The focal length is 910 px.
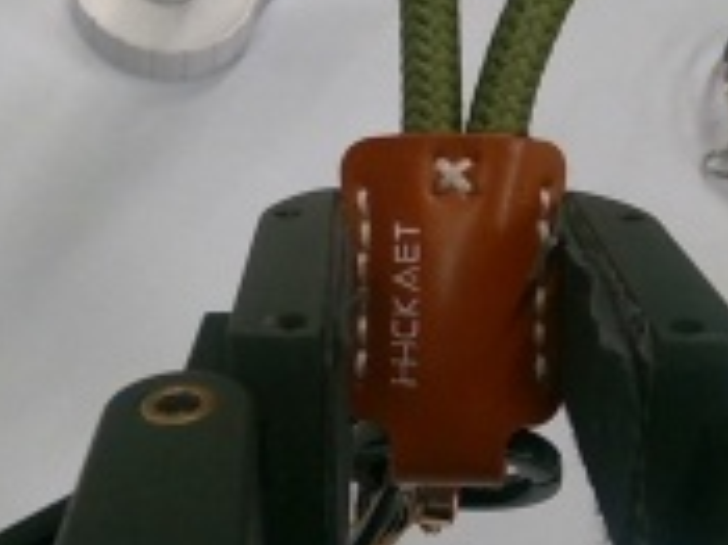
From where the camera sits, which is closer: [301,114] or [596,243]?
[596,243]

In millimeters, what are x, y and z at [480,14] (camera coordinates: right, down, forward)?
(43, -94, 328)

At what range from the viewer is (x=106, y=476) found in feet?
0.216

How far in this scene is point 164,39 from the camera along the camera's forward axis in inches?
10.98

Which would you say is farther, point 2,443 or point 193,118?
point 193,118

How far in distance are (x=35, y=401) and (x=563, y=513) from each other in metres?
0.158

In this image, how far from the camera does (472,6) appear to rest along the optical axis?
328mm

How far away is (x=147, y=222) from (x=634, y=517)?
0.215 metres

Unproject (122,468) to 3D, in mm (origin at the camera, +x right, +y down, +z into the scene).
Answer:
(-18, 14, 66)

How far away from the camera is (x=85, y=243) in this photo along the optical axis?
0.265 metres

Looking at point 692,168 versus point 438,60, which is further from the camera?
point 692,168

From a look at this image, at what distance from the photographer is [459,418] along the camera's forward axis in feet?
0.309

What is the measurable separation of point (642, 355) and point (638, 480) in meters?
0.011

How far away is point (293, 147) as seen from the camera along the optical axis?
291 millimetres

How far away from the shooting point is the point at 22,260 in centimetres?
26.0

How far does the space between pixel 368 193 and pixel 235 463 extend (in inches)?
1.48

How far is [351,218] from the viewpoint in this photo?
9.7cm

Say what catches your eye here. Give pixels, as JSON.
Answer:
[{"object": "olive-green cord", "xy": [538, 2]}]
